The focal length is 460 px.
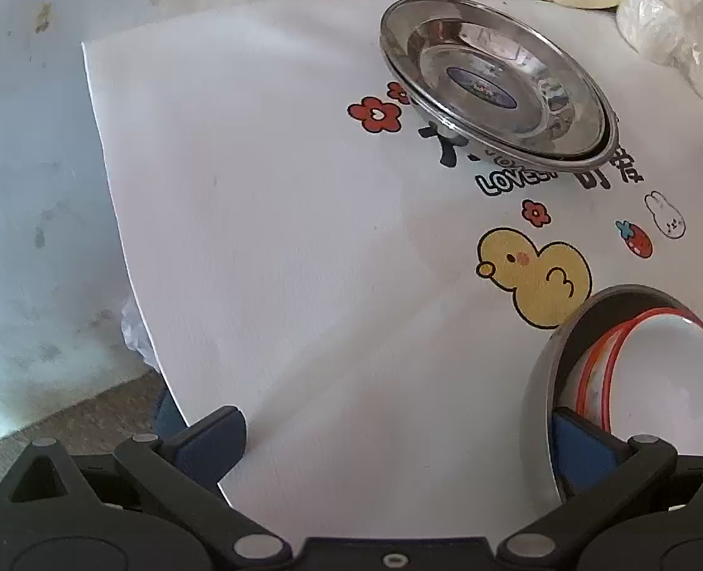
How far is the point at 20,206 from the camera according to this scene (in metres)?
0.325

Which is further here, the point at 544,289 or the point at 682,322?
the point at 544,289

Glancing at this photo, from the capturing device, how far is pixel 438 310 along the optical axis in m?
0.206

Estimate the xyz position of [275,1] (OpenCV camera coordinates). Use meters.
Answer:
(-0.059, -0.205, 0.290)

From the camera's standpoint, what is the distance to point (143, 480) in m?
0.077

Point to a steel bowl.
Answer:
(539, 401)

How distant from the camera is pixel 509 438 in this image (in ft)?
0.605

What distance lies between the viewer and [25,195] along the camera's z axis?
31.9cm

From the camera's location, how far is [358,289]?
20.3 cm

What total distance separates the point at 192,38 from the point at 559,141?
0.239m

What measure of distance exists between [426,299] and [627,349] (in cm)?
9.1

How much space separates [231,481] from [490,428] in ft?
0.353

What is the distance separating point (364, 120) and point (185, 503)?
226 mm

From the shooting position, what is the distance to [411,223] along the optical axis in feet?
0.741

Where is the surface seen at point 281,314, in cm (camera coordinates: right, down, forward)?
(-2.9, 1.2, 19.1)

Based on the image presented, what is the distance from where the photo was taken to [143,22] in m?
0.256

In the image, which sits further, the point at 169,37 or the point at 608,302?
the point at 169,37

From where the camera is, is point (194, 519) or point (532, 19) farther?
point (532, 19)
